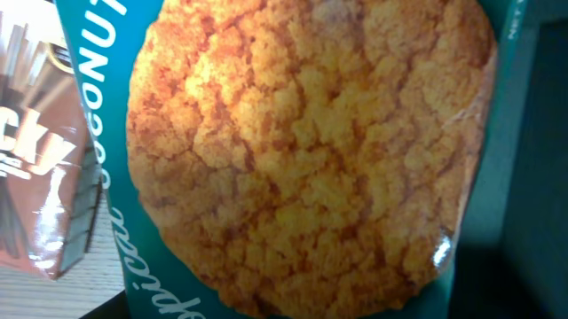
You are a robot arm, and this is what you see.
Prompt: Quick one: depth of the spot at <164, 95>? [centimeters]
Response: Around 6.4 cm.

Prompt: Quick one: depth of the spot at <534, 36>? [centimeters]
Response: Around 16.1 cm.

Prompt: Quick one: depth of the spot at <50, 76>? [centimeters]
Response: Around 13.3 cm.

Prompt: Quick one: depth of the spot at <276, 262>? [centimeters]
Response: Around 6.4 cm.

